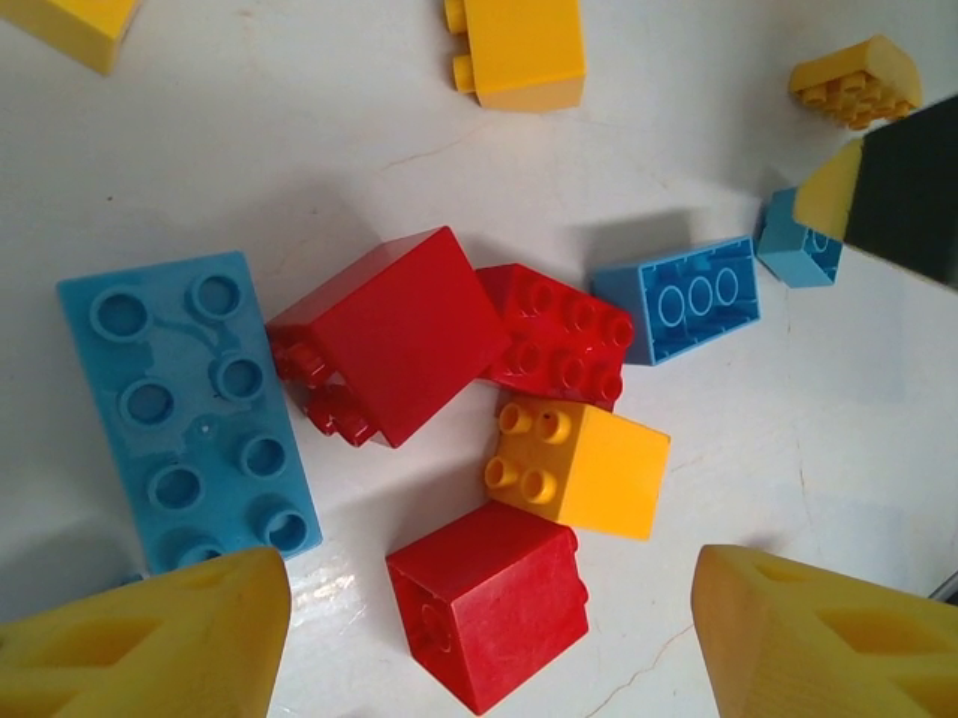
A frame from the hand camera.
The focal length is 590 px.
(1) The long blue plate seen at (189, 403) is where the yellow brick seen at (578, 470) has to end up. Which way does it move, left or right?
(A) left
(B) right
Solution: (A)
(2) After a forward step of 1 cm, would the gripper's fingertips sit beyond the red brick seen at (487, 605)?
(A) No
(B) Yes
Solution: (A)
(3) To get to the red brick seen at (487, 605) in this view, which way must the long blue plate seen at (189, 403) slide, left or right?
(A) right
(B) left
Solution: (A)
